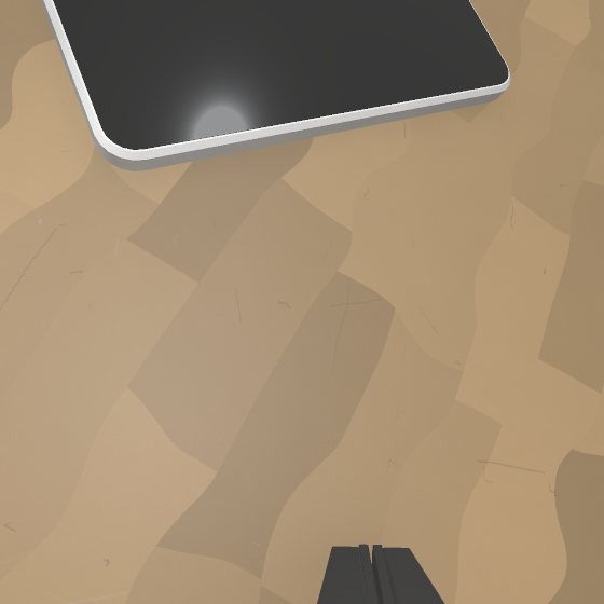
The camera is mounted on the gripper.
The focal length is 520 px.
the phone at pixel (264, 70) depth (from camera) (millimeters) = 150
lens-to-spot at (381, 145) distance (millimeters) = 165
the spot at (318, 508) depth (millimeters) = 122
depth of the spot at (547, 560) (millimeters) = 135
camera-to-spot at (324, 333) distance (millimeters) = 137
